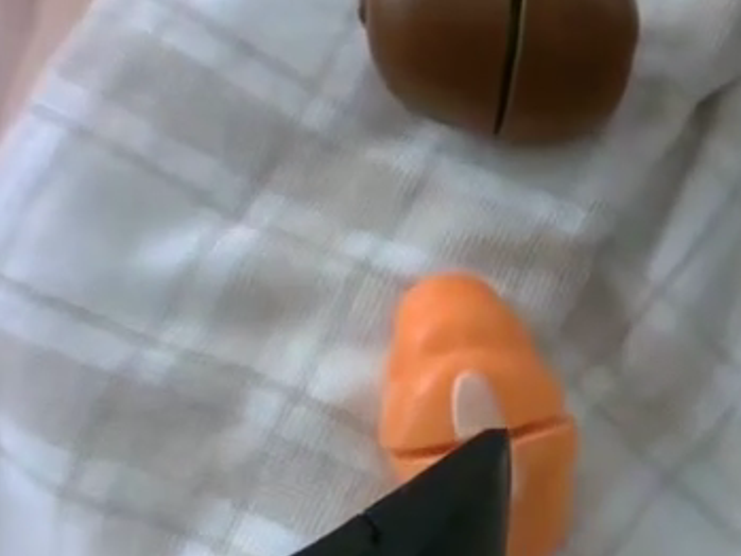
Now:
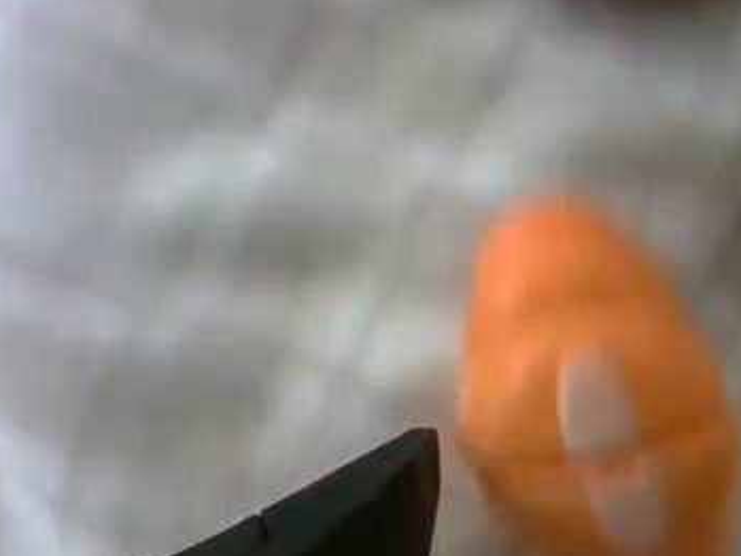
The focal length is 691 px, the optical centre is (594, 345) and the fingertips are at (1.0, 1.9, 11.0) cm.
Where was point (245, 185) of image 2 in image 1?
[227, 257]
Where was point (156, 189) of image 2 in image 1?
[157, 257]
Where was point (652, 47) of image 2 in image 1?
[524, 175]
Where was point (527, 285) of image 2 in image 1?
[434, 333]
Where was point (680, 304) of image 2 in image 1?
[539, 348]
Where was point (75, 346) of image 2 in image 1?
[86, 370]
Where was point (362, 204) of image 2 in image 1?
[313, 273]
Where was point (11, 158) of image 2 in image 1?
[48, 228]
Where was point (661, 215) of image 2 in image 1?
[528, 288]
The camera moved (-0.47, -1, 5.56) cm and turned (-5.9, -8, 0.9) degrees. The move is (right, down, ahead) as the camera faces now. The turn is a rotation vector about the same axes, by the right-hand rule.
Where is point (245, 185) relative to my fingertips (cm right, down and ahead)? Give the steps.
Match in image 1: (227, 257)
Lens distortion: small
Without the rotation = (227, 257) rotated by (5.9, 8, -0.9) degrees = (336, 196)
Parallax in x = 336 − 245 = 91 px
Pixels from centre = 336 − 594 = -258 px
Depth = (focal length × move right − pixels from centre × move ahead) / parallax = (691 × (-0.47) − (-258) × 5.56) / 91 = (-324.77 − (-1434.48)) / 91 = 1109.71 / 91 = 12.2 cm
Right of the camera = (x − centre x) × depth / focal length = (245 − 594) × 12.2 / 691 = -6.2 cm
Down from the camera = (y − centre y) × depth / focal length = (185 − 345) × 12.2 / 691 = -2.8 cm
From the fingertips = (right, down, depth) − fingertips = (-6.2, -2.8, 12.2) − (1.0, 1.9, 11.0) = (-7.2, -4.7, 1.2) cm
Is that point where the fingertips would close? no
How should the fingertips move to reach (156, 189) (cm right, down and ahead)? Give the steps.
Match in image 1: (157, 257)
Lens distortion: small
Without the rotation = (157, 257) rotated by (5.9, 8, -0.9) degrees = (274, 198)
Parallax in x = 274 − 156 = 118 px
Pixels from centre = 274 − 594 = -320 px
Depth = (focal length × move right − pixels from centre × move ahead) / parallax = (691 × (-0.47) − (-320) × 5.56) / 118 = (-324.77 − (-1779.2)) / 118 = 1454.43 / 118 = 12.3 cm
Right of the camera = (x − centre x) × depth / focal length = (156 − 594) × 12.3 / 691 = -7.8 cm
Down from the camera = (y − centre y) × depth / focal length = (189 − 345) × 12.3 / 691 = -2.8 cm
From the fingertips = (right, down, depth) − fingertips = (-7.8, -2.8, 12.3) − (1.0, 1.9, 11.0) = (-8.8, -4.7, 1.3) cm
Is that point where the fingertips would close? no
